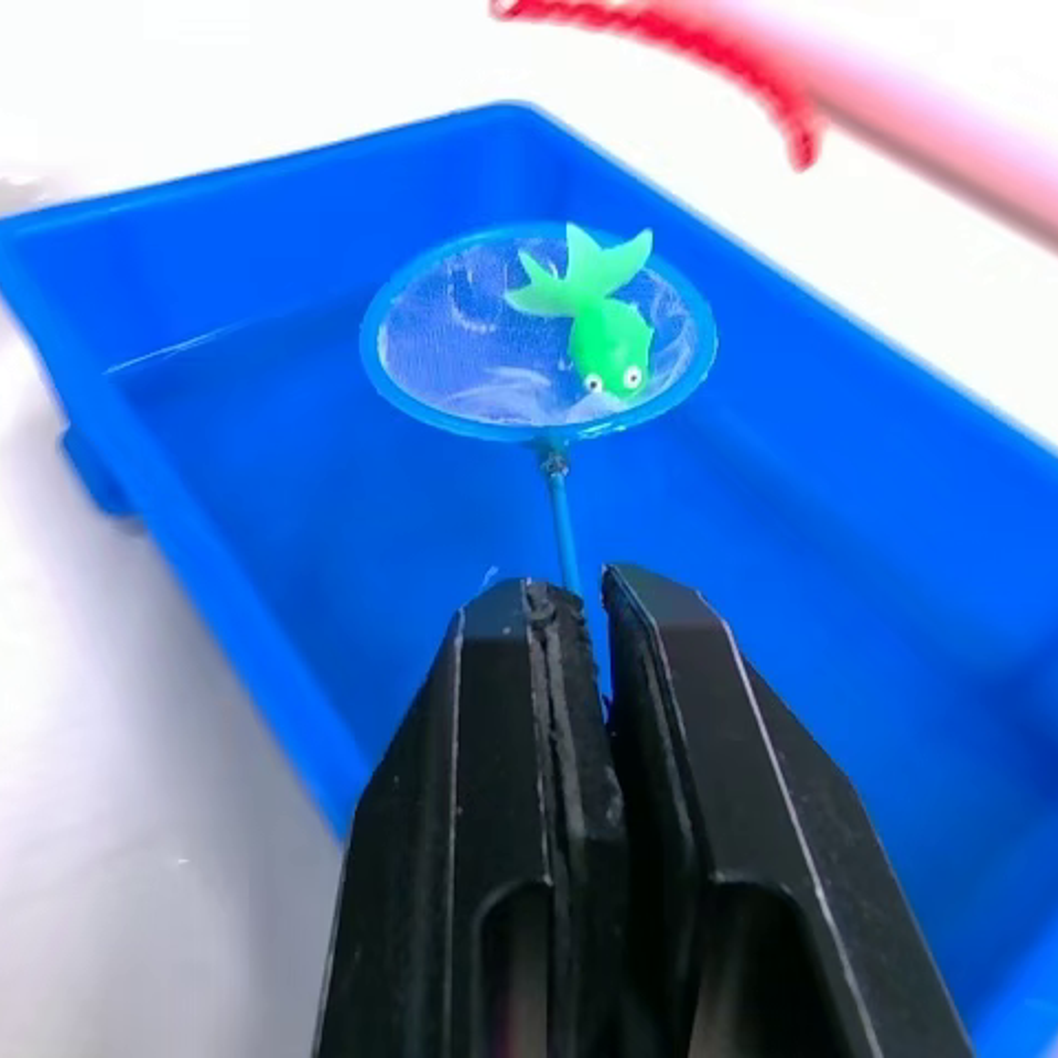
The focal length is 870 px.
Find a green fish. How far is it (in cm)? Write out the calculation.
Position in the image: (611, 340)
Edge pixels: (513, 306), (639, 314)
Span in the image = √((639 − 513)² + (314 − 306)²) = 126 px
Physical span ≈ 2.8 cm
Distance from the camera = focal length × physical span / span in the image = 870 × 2.8 / 126 = 19.3 cm
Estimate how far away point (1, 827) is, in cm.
20.5
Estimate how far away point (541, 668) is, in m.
0.07
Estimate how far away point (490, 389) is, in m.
0.18
